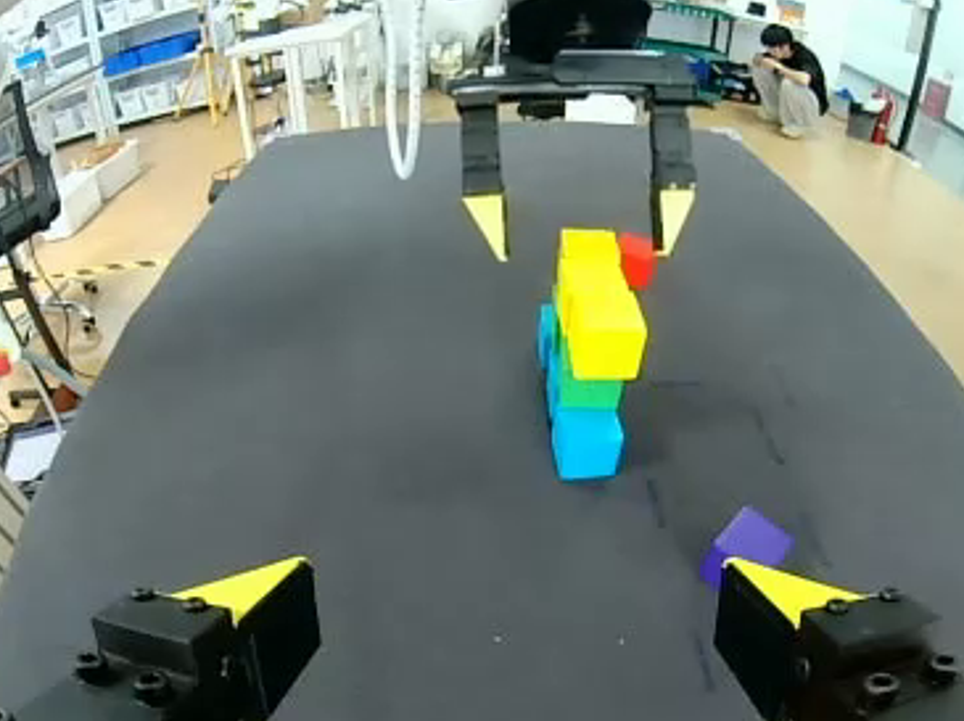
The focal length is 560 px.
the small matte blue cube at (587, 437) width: 3.5 cm.
